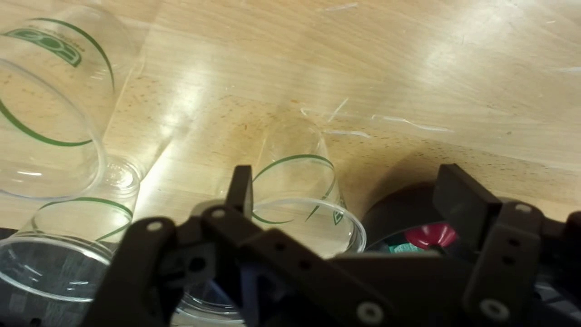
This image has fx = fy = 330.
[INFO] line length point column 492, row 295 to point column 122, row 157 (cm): 31
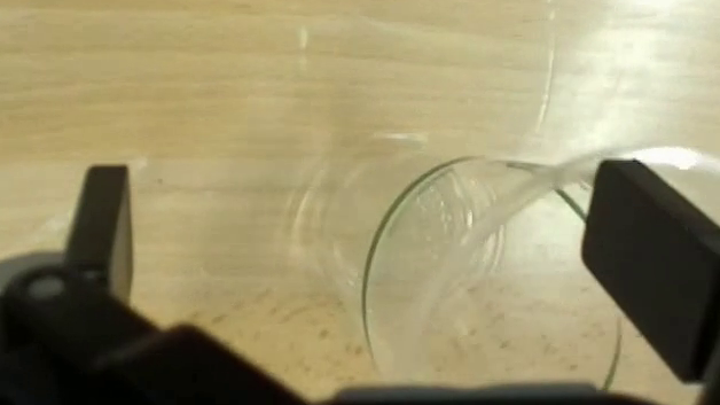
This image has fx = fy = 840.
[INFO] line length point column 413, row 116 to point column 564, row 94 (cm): 5
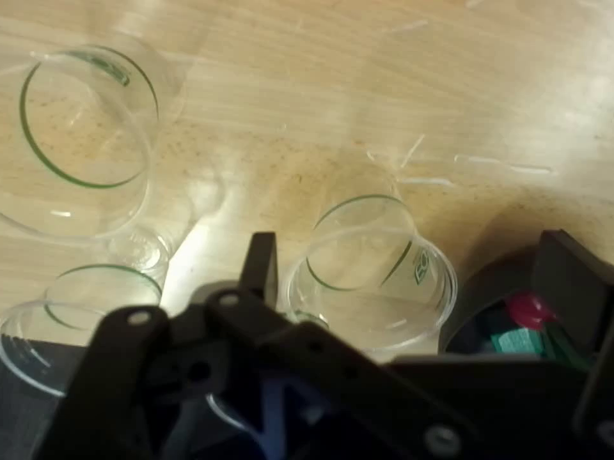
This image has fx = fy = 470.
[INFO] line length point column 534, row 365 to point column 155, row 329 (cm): 8
